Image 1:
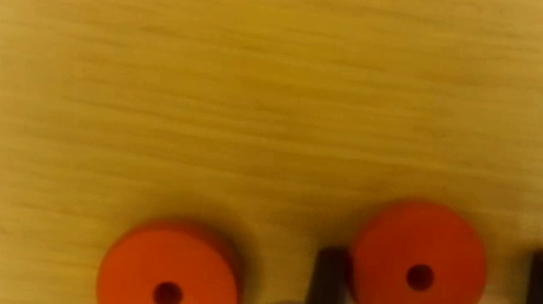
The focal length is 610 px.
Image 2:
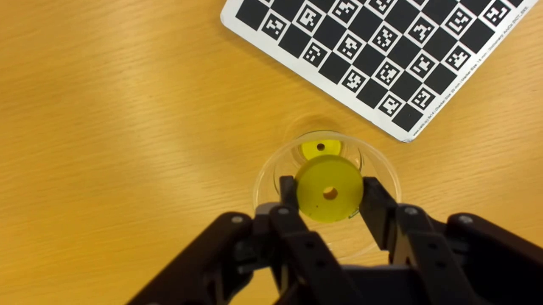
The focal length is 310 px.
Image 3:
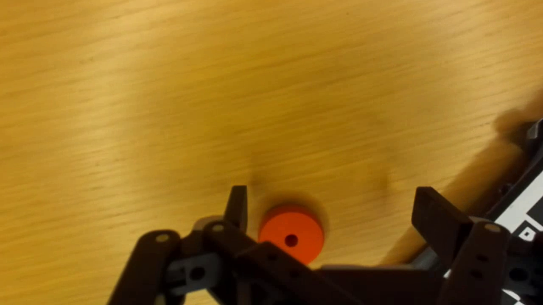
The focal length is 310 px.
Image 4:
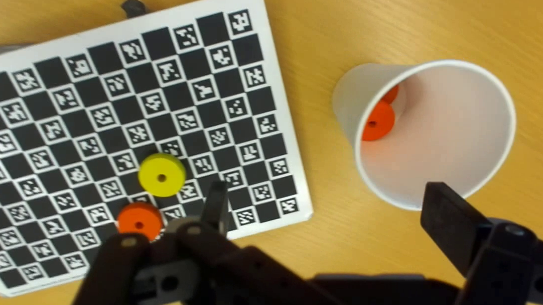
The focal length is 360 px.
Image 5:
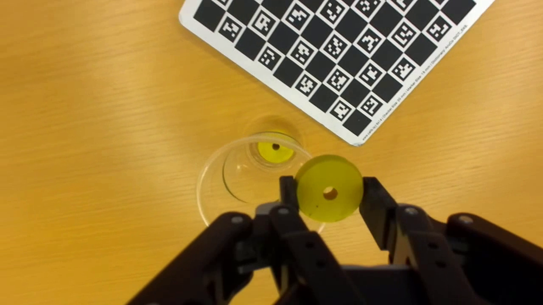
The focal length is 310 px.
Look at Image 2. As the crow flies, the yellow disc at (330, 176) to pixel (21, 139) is 34.1 cm.
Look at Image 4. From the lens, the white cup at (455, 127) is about 24.4 cm away.
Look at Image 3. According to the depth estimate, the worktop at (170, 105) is 16.1 cm from the camera.
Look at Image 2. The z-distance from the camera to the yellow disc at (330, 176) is 16.0 cm.
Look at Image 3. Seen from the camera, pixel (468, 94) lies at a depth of 16.3 cm.
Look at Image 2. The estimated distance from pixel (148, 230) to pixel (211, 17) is 24.5 cm.
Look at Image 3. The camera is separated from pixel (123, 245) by 18.1 cm.
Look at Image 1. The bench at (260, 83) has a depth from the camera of 15.5 cm.
